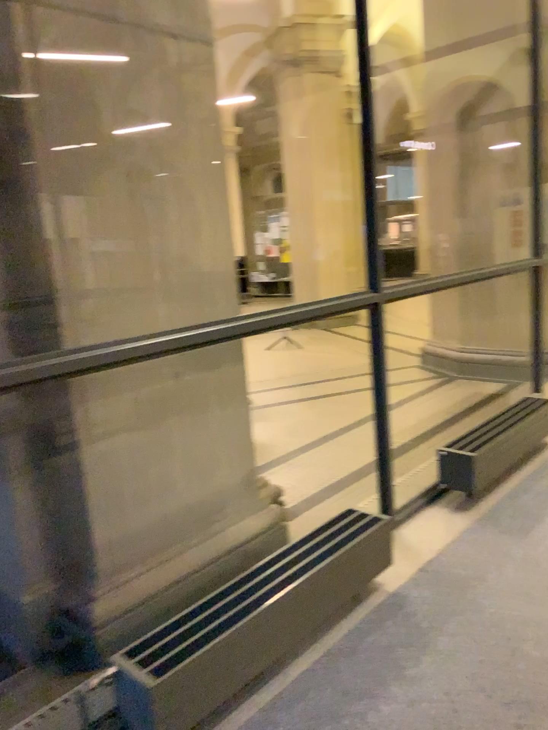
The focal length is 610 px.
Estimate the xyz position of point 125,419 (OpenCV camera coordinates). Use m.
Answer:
(-0.56, 0.24, 2.32)

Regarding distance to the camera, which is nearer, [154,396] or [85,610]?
[85,610]

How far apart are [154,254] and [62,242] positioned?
1.26 ft

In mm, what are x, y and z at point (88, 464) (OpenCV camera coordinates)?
(-680, 399, 2236)

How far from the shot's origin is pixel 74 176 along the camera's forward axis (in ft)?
6.84

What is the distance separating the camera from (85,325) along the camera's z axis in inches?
85.0

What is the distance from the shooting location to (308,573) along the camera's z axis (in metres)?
2.12

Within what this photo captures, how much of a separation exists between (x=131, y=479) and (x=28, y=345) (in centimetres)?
66

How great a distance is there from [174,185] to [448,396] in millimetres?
3282

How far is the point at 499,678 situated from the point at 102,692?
1201 millimetres

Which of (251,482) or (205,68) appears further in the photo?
(251,482)

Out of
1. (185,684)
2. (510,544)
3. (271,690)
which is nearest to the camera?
(185,684)

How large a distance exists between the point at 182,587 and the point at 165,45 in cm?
214

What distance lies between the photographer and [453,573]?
8.15 feet

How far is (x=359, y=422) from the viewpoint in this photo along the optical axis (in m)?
4.72

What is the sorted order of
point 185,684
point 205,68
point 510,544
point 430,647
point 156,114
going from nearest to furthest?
point 185,684 → point 430,647 → point 156,114 → point 205,68 → point 510,544

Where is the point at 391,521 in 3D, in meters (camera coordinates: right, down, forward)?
(0.58, 0.81, 2.97)

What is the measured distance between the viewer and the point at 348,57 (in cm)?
258

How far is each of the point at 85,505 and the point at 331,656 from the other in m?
1.02

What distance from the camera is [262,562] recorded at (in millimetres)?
2199

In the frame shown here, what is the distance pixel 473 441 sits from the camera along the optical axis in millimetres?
3311

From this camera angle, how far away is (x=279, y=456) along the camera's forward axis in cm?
401

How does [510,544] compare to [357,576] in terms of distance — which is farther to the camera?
[510,544]
